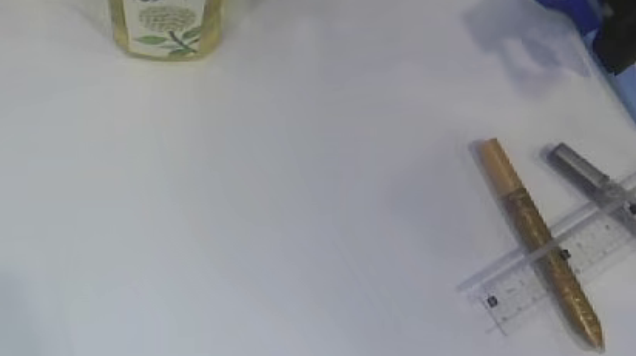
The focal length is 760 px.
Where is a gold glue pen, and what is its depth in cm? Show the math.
Location: (528, 222)
Endpoints: (483, 144), (599, 349)
Apparent size = √((599 − 483)² + (349 − 144)²) = 236 px
Real size ≈ 12.8 cm
Distance = focal length × real size ÷ apparent size = 760 × 12.8 ÷ 236 = 41.2 cm
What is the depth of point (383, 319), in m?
0.410
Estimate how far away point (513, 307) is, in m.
0.417
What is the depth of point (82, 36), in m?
0.428
